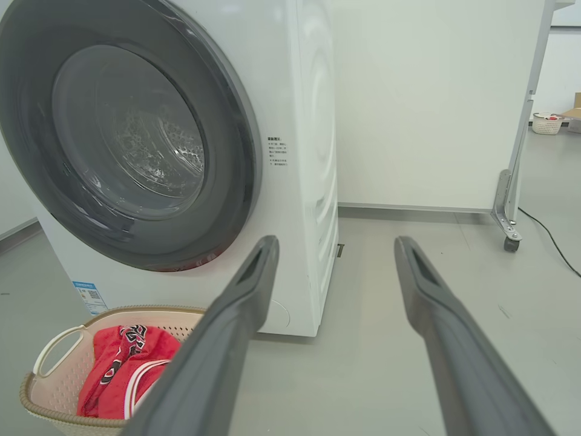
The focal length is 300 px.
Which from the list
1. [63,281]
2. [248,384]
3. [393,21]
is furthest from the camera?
[63,281]

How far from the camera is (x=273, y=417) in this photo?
55.9cm

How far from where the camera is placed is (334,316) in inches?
30.95

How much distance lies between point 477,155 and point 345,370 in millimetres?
859

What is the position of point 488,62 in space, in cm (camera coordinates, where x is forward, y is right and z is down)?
(85.8, 58.8, -46.9)

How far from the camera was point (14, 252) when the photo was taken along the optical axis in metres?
1.348

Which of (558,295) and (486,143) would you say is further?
(486,143)

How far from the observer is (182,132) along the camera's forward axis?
1.832 ft

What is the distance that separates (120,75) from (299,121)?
1.003 feet

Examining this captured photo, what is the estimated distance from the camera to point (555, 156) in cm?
183.9

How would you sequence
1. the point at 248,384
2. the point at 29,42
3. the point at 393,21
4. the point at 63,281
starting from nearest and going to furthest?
the point at 29,42, the point at 248,384, the point at 393,21, the point at 63,281

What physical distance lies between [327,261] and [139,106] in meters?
0.547

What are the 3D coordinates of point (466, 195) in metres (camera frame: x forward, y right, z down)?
(1.084, 0.667, -0.087)

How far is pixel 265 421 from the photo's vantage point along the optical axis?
0.553 m

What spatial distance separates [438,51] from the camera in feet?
2.949

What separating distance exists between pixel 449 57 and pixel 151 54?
0.846 m

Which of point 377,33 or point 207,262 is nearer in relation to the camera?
point 207,262

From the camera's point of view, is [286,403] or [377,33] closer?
[286,403]

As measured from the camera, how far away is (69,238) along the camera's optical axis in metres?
0.718

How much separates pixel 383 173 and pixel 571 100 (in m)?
2.891

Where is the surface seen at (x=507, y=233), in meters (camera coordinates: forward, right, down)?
(0.954, 0.748, 0.050)

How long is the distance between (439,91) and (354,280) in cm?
66.8

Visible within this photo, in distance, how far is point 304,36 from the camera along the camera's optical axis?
1.634 feet
